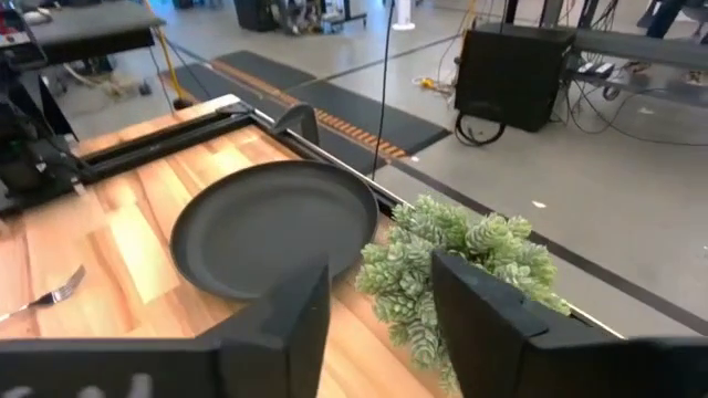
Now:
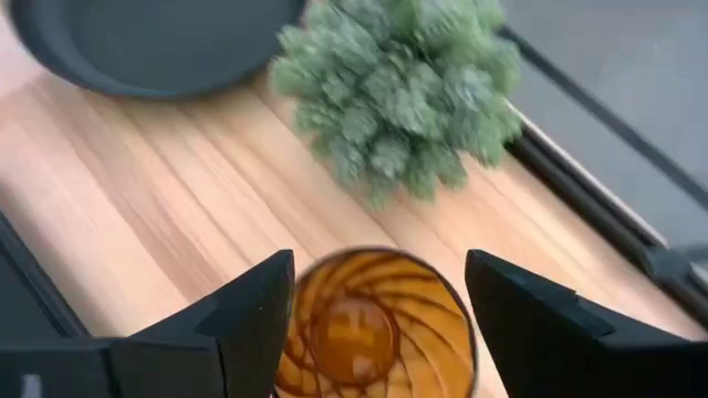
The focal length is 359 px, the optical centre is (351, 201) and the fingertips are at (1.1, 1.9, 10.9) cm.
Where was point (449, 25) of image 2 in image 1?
[490, 235]
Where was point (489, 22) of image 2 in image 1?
[521, 233]
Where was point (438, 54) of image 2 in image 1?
[486, 256]
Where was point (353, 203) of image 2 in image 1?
[426, 396]
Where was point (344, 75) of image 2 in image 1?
[416, 274]
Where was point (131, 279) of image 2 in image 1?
out of view
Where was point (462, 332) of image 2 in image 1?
out of view
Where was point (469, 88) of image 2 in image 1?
[515, 277]
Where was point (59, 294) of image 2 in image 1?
out of view
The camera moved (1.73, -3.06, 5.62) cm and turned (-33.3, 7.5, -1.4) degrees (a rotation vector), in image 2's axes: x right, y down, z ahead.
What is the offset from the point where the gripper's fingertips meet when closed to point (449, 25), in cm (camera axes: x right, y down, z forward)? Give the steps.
Same point in image 1: (490, 235)
Lens distortion: small
With the camera's turn undone = (490, 235) rotated by (33.3, -7.5, 1.4) degrees = (452, 18)
Parallax in y = 18 − 25 = -7 px, too small to triangulate
Estimated depth ≈ 17.9 cm
Right of the camera = (x − centre x) × depth / focal length = (449 − 351) × 17.9 / 359 = 4.9 cm
Down from the camera = (y − centre y) × depth / focal length = (25 − 201) × 17.9 / 359 = -8.8 cm
From the fingertips = (right, down, depth) − fingertips = (4.9, -8.8, 17.9) − (1.1, 1.9, 10.9) = (3.8, -10.7, 7.0) cm
Between the fingers? no
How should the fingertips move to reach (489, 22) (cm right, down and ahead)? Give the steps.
Same point in image 1: (521, 233)
Lens distortion: small
With the camera's turn undone = (521, 233) rotated by (33.3, -7.5, 1.4) degrees = (484, 17)
Parallax in x = 484 − 489 = -5 px, too small to triangulate
Estimated depth ≈ 20.2 cm
Right of the camera = (x − centre x) × depth / focal length = (489 − 351) × 20.2 / 359 = 7.8 cm
Down from the camera = (y − centre y) × depth / focal length = (22 − 201) × 20.2 / 359 = -10.1 cm
From the fingertips = (right, down, depth) − fingertips = (7.8, -10.1, 20.2) − (1.1, 1.9, 10.9) = (6.7, -12.0, 9.3) cm
Between the fingers? no
